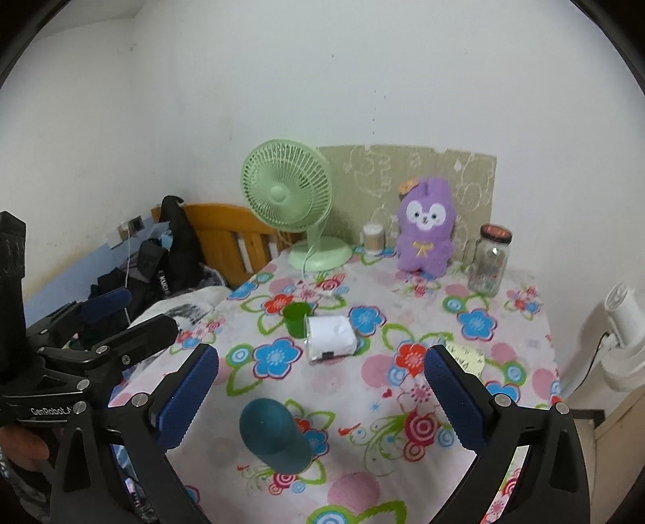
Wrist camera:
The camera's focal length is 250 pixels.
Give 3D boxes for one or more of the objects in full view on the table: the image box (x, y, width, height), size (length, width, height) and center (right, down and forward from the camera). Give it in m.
teal cup: [239, 398, 74, 77], [0.059, 0.051, 0.106], [-0.043, 0.191, 0.205] m
white paper roll: [305, 316, 53, 45], [0.071, 0.041, 0.069], [0.013, 0.121, 0.356] m

